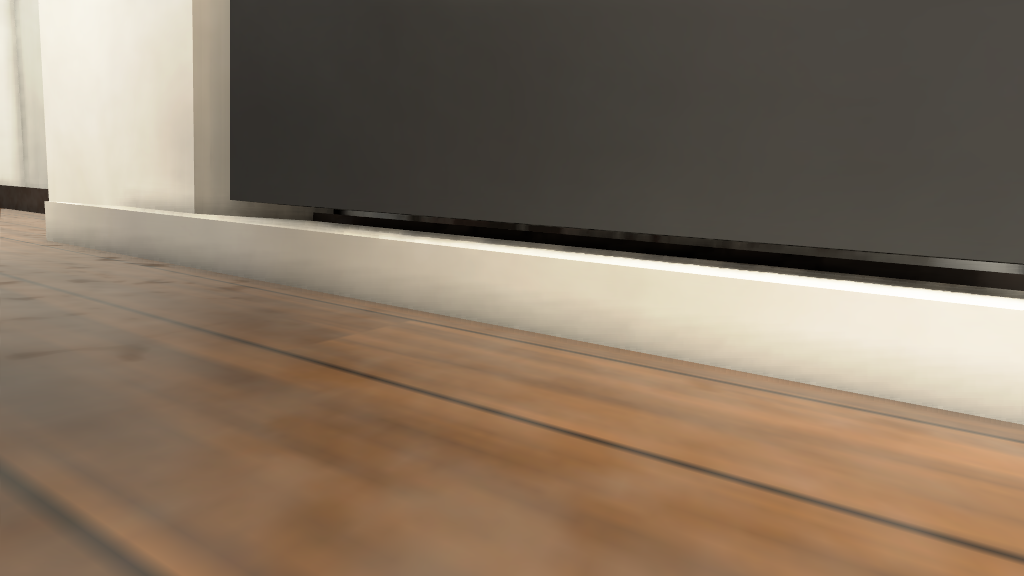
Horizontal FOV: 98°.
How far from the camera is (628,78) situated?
488 mm

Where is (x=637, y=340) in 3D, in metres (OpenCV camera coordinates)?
(0.105, 0.044, 0.370)

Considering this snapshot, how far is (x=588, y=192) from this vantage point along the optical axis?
1.700ft

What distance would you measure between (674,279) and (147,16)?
1047 mm

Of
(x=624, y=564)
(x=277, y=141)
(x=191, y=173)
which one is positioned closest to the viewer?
(x=624, y=564)

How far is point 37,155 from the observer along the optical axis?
180.4 centimetres

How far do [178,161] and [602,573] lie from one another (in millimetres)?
989

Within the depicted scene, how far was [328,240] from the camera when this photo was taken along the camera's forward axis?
50.9 centimetres

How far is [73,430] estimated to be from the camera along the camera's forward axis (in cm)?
17.5

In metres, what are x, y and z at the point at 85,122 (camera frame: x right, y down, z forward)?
(-0.902, -0.350, 0.940)

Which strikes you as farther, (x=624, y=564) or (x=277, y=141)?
(x=277, y=141)

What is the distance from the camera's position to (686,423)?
23.2 cm

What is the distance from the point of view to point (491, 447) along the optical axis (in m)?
0.190

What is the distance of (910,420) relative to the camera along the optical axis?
0.265 metres

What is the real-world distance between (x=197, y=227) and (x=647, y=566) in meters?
0.694

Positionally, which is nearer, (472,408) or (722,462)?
(722,462)

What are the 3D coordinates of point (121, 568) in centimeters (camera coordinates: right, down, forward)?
(-9.8, 7.1, 11.2)

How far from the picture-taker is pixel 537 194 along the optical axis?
545 mm

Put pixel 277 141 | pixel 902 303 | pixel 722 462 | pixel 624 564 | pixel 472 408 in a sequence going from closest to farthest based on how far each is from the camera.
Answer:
pixel 624 564 → pixel 722 462 → pixel 472 408 → pixel 902 303 → pixel 277 141

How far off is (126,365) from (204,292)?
0.243 m

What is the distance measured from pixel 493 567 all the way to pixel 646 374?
21.3 cm

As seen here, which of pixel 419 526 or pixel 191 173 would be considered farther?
pixel 191 173

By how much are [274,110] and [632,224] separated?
2.003 feet
